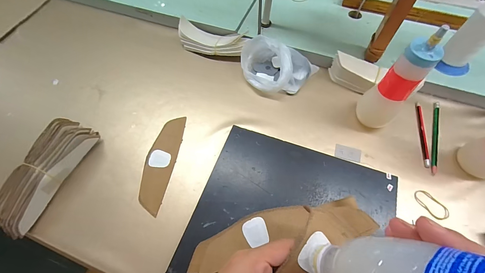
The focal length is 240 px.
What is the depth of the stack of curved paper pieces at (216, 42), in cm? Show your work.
Edge pixels: (177, 29), (243, 46)
Physical span across the line of sight ≈ 15.9 cm
Span in the image = √((243 − 177)² + (46 − 29)²) = 68 px
Depth = focal length × physical span ÷ span in the image = 240 × 15.9 ÷ 68 = 56.1 cm
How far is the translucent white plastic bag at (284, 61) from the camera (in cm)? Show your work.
Edge pixels: (241, 51), (304, 83)
Physical span across the line of sight ≈ 15.4 cm
Span in the image = √((304 − 241)² + (83 − 51)²) = 71 px
Depth = focal length × physical span ÷ span in the image = 240 × 15.4 ÷ 71 = 52.1 cm
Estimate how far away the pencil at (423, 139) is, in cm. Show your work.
Edge pixels: (417, 102), (427, 168)
Physical span across the line of sight ≈ 13.0 cm
Span in the image = √((427 − 417)² + (168 − 102)²) = 67 px
Depth = focal length × physical span ÷ span in the image = 240 × 13.0 ÷ 67 = 46.6 cm
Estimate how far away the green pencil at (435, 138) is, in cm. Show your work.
Edge pixels: (437, 102), (433, 174)
Physical span across the line of sight ≈ 14.1 cm
Span in the image = √((437 − 433)² + (174 − 102)²) = 72 px
Depth = focal length × physical span ÷ span in the image = 240 × 14.1 ÷ 72 = 47.0 cm
